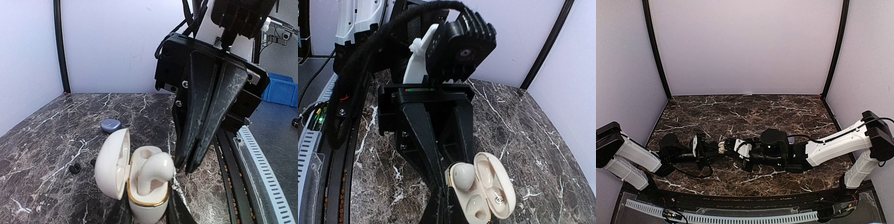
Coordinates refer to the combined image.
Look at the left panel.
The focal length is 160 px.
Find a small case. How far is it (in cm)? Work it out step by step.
Position in the image: (110, 125)
Edges: (100, 126), (121, 126)
Size in pixels = 121 - 100 = 21 px
True size ~ 6.1 cm
Distance = focal length * true size / size in pixels = 160 * 6.1 / 21 = 46.5 cm
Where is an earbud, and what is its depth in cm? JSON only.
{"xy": [154, 170], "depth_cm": 7.0}
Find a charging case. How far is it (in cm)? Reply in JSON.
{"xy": [147, 206], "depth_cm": 6.6}
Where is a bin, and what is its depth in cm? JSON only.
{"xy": [281, 91], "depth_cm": 52.9}
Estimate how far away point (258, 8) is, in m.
0.06
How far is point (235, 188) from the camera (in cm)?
24.3
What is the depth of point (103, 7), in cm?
65.1
